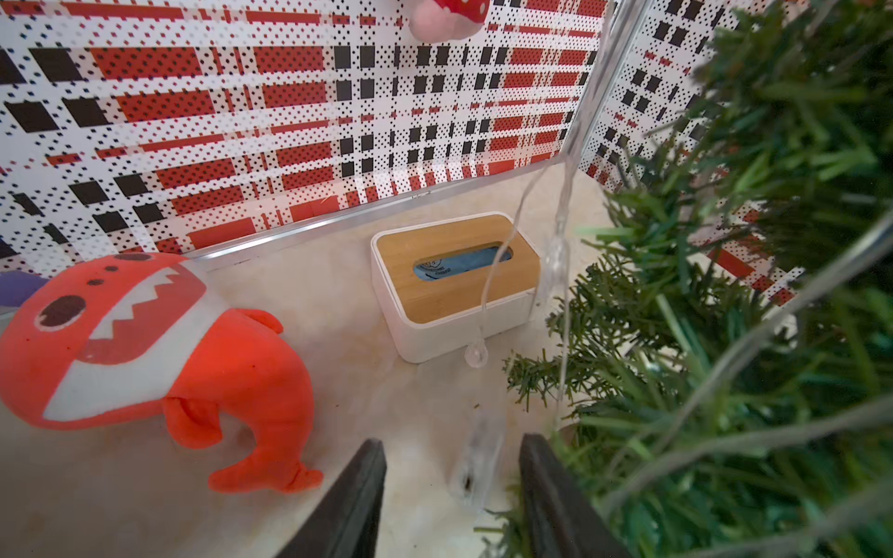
Where does the orange plush sit, left or right, with respect to the gripper?
=> left
how far left or right do the fingers have to go to be in line with the tissue box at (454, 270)
=> 0.4 cm right
Along the approach axis only, how far from the fingertips to the orange plush?
=> 9.9 cm
